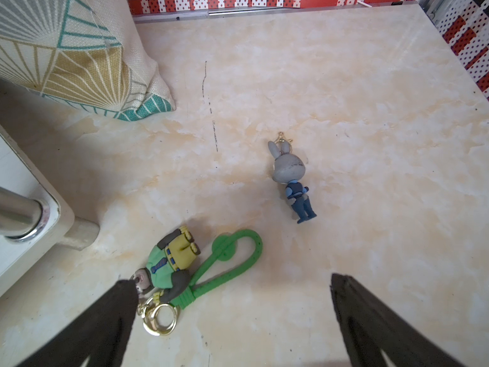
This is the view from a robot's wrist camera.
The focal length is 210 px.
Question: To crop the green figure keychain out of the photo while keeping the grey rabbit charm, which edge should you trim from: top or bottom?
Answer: bottom

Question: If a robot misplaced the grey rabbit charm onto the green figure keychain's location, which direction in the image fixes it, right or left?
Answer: right

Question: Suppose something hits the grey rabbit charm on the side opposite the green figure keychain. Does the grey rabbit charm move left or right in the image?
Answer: left

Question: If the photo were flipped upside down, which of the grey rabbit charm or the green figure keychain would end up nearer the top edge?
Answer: the green figure keychain

